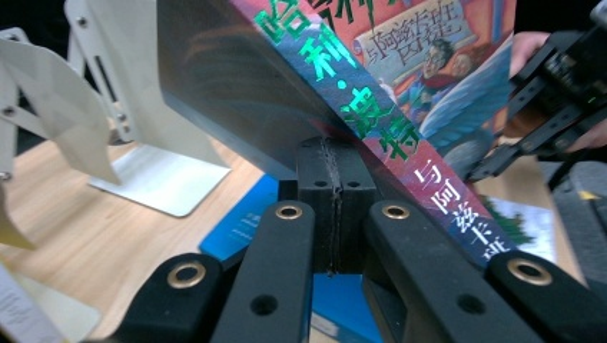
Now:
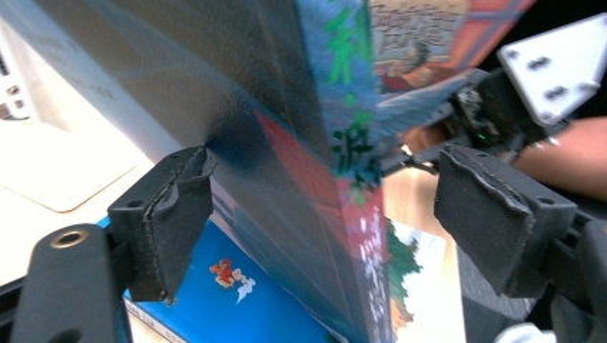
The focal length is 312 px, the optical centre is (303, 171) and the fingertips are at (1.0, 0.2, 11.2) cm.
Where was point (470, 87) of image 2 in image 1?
[557, 54]
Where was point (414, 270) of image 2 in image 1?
[525, 242]
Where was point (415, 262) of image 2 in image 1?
[524, 233]
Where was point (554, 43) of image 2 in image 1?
out of view
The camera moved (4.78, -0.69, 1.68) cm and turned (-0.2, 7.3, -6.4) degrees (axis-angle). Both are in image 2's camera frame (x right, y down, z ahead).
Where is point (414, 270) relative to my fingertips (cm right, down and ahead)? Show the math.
In image 1: (525, 242)
Lens distortion: small
Corrected for the turn = (525, 242) rotated by (0.2, -7.3, 6.4) degrees = (462, 256)
Disparity in x = 462 - 414 = 48 px
Pixels from centre = 462 - 303 = 159 px
Depth = (focal length * move right - pixels from centre * move ahead) / disparity = (312 * 4.78 - 159 * 1.68) / 48 = (1491.36 - 267.12) / 48 = 1224.24 / 48 = 25.5 cm
Right of the camera = (x - centre x) * depth / focal length = (414 - 303) * 25.5 / 312 = 9.1 cm
Down from the camera = (y - centre y) * depth / focal length = (270 - 171) * 25.5 / 312 = 8.1 cm
From the fingertips = (right, down, depth) - fingertips = (9.1, 8.1, 25.5) - (1.0, 0.2, 11.2) = (8.1, 7.9, 14.3) cm
Would closing now pinch that exact spot? no
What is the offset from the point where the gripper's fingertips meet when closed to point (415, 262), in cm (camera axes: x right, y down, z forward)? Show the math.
In image 1: (524, 233)
Lens distortion: small
Corrected for the turn = (524, 233) rotated by (0.2, -7.3, 6.4) degrees = (462, 248)
Disparity in x = 462 - 415 = 47 px
Pixels from centre = 462 - 303 = 159 px
Depth = (focal length * move right - pixels from centre * move ahead) / disparity = (312 * 4.78 - 159 * 1.68) / 47 = (1491.36 - 267.12) / 47 = 1224.24 / 47 = 26.0 cm
Right of the camera ≈ 9.5 cm
Down from the camera ≈ 7.6 cm
From the fingertips = (right, down, depth) - fingertips = (9.5, 7.6, 26.0) - (1.0, 0.2, 11.2) = (8.5, 7.4, 14.8) cm
Would closing now pinch that exact spot? no
